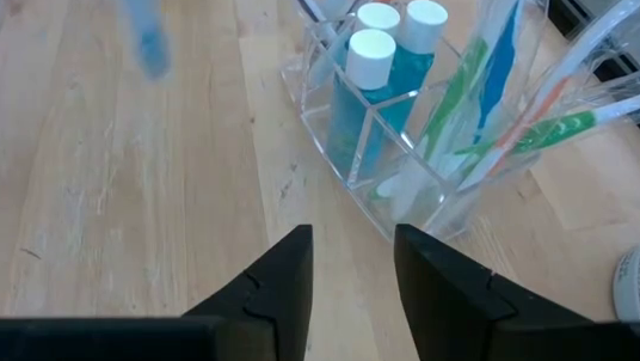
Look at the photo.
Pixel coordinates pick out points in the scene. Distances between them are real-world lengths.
Give me the direct distance from pixel [108, 254] to pixel [149, 209].
About 33mm apart.
What distance separates pixel [228, 207] from the camera?
I'd say 238mm.
Pixel [149, 209] is how far from the camera?
Somewhere near 233mm.
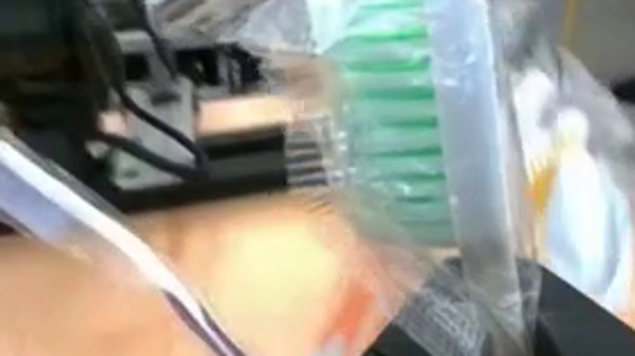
Give me the direct distance from pixel [214, 178] to pixel [26, 75].
About 128mm apart.
What distance separates pixel [502, 332] from the camera?
I'd say 85mm.
Pixel [26, 75] is how far from the camera?
Somewhere near 452mm.
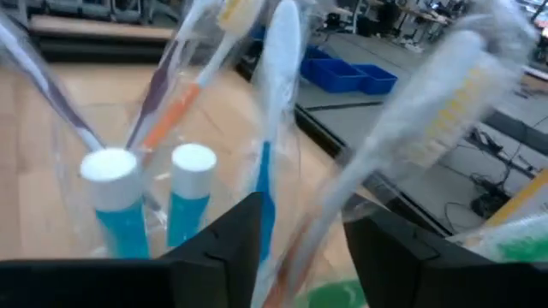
Give me the direct distance from pixel [289, 223] to pixel [283, 218].
About 8mm apart.
What distance separates pixel [533, 168] from the camera?
I'd say 2130mm.
Pixel [215, 162] is how far from the camera?
Somewhere near 143mm.
